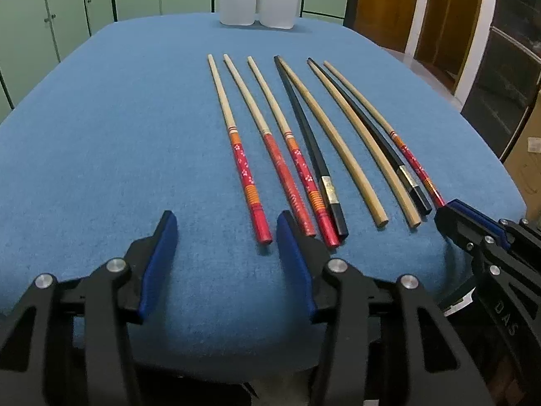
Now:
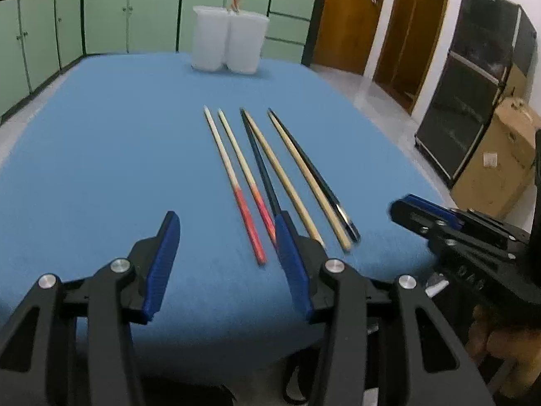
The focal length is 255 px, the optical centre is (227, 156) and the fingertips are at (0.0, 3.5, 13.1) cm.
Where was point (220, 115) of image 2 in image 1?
[249, 62]
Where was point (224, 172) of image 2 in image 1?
[251, 123]
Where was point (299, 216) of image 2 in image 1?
[353, 180]
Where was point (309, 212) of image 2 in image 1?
[366, 175]
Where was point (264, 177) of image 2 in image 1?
[304, 127]
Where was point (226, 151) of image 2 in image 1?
[254, 98]
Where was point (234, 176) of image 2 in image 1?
[264, 123]
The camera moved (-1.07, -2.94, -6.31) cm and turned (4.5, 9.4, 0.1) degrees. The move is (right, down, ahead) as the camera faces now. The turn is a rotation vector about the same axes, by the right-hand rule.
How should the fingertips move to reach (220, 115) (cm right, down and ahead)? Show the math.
Same point in image 1: (249, 62)
Lens distortion: too large to triangulate
Estimated depth ≈ 35.8 cm
Right of the camera = (x - centre x) × depth / focal length = (220 - 227) × 35.8 / 255 = -1.0 cm
Down from the camera = (y - centre y) × depth / focal length = (115 - 156) × 35.8 / 255 = -5.8 cm
Offset = (right, down, depth) - fingertips = (-1.0, -5.8, 35.8) - (0.0, 3.5, 13.1) = (-1.0, -9.3, 22.7) cm
Between the fingers? no
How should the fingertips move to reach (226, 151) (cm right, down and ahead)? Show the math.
Same point in image 1: (254, 98)
Lens distortion: small
Without the rotation = (254, 98) rotated by (-4.5, -9.4, -0.1) degrees = (212, 119)
Shift in y = 119 - 151 = -32 px
Pixels from centre = 119 - 156 = -37 px
Depth = (focal length × move down - pixels from centre × move ahead) / shift = (255 × (-2.94) - (-37) × (-6.31)) / (-32) = (-749.7 - 233.47) / (-32) = -983.17 / (-32) = 30.7 cm
Right of the camera = (x - centre x) × depth / focal length = (226 - 227) × 30.7 / 255 = -0.1 cm
Down from the camera = (y - centre y) × depth / focal length = (151 - 156) × 30.7 / 255 = -0.6 cm
Offset = (right, down, depth) - fingertips = (-0.1, -0.6, 30.7) - (0.0, 3.5, 13.1) = (-0.1, -4.1, 17.6) cm
Between the fingers? no
